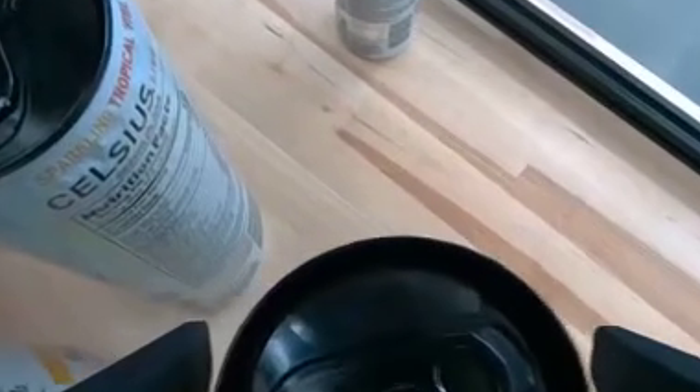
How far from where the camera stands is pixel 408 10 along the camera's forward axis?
39.4 centimetres

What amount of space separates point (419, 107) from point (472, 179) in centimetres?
6.4

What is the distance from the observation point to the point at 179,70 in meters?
0.438

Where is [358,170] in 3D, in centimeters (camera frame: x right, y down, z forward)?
(0.6, -1.7, 41.3)

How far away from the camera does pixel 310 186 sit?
257mm

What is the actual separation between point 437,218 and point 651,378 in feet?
1.038

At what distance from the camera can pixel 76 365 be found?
0.214 meters

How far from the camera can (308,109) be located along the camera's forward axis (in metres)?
0.428

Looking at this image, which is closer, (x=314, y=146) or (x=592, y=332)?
(x=592, y=332)

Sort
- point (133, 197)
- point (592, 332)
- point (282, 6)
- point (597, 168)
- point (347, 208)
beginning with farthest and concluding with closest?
point (282, 6) → point (597, 168) → point (592, 332) → point (347, 208) → point (133, 197)

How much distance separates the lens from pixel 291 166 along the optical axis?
0.260 m

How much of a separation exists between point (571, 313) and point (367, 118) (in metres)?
0.191

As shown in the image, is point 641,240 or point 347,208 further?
point 641,240

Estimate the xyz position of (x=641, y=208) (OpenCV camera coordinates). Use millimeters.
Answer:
(199, 9, 401)

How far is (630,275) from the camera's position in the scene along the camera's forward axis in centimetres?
38.7

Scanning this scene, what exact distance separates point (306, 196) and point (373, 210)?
152 millimetres

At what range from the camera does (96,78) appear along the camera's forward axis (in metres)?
0.099

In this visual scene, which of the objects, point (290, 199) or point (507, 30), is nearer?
point (290, 199)

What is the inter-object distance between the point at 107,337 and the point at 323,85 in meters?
0.251

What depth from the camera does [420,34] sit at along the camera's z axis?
0.445m

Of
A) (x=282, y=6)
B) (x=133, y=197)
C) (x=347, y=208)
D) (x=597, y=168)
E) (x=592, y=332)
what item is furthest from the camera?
(x=282, y=6)

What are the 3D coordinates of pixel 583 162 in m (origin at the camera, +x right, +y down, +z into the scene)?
(0.162, -0.023, 0.413)

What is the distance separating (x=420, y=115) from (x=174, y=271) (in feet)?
0.938
